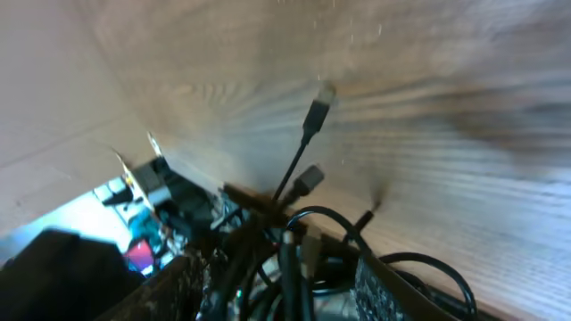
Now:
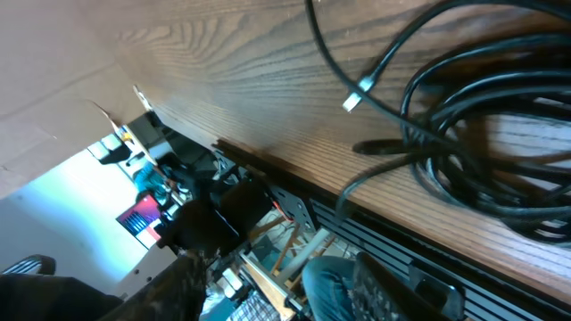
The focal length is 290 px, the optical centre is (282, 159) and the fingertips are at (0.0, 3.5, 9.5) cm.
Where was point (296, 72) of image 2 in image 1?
[300, 129]
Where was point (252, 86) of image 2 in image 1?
[261, 139]
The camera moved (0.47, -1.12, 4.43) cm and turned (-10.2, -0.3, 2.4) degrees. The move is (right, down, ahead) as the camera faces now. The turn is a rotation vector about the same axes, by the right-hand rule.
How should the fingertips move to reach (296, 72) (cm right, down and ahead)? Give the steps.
Match in image 1: (300, 129)
Lens distortion: small
Corrected for the turn = (300, 129) rotated by (10.2, 0.3, -2.4) degrees = (300, 74)
Disparity in x = 300 − 296 = 4 px, too small to triangulate
Depth ≈ 24.2 cm
Right of the camera = (x − centre x) × depth ÷ focal length = (296 − 282) × 24.2 ÷ 290 = 1.2 cm
Down from the camera = (y − centre y) × depth ÷ focal length = (72 − 159) × 24.2 ÷ 290 = -7.3 cm
From the fingertips = (right, down, depth) − fingertips = (1.2, -7.3, 24.2) − (0.0, 3.5, 9.5) = (1.2, -10.8, 14.7) cm
Between the fingers? no
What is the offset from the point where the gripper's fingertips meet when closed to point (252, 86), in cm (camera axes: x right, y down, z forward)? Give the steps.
Match in image 1: (261, 139)
Lens distortion: small
Corrected for the turn = (261, 139) rotated by (10.2, 0.3, -2.4) degrees = (260, 87)
Disparity in x = 260 − 252 = 8 px, too small to triangulate
Depth ≈ 31.4 cm
Right of the camera = (x − centre x) × depth ÷ focal length = (252 − 282) × 31.4 ÷ 290 = -3.2 cm
Down from the camera = (y − centre y) × depth ÷ focal length = (86 − 159) × 31.4 ÷ 290 = -7.9 cm
From the fingertips = (right, down, depth) − fingertips = (-3.2, -7.9, 31.4) − (0.0, 3.5, 9.5) = (-3.2, -11.4, 21.9) cm
Between the fingers? no
